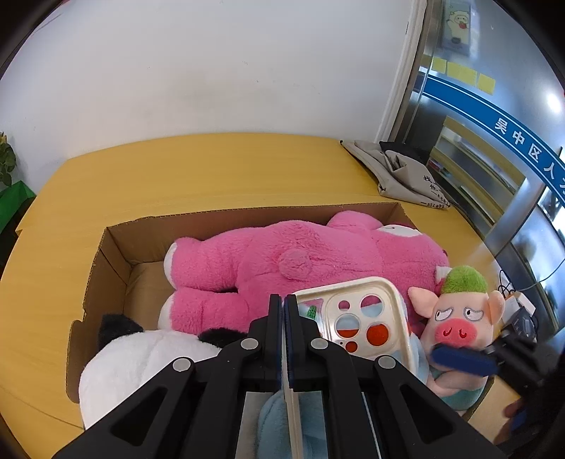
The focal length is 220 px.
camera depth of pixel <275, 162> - 22 in.
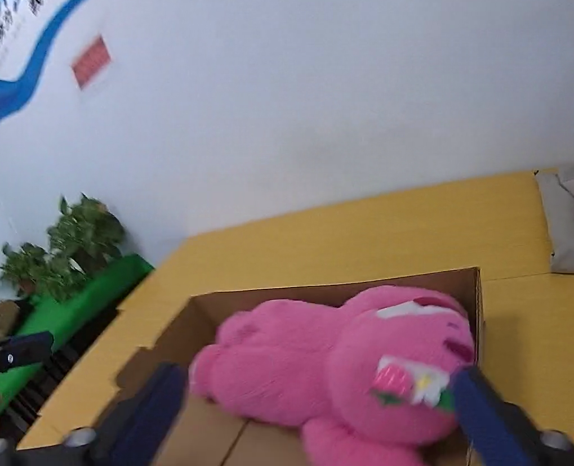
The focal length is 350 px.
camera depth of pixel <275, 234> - 36 in.
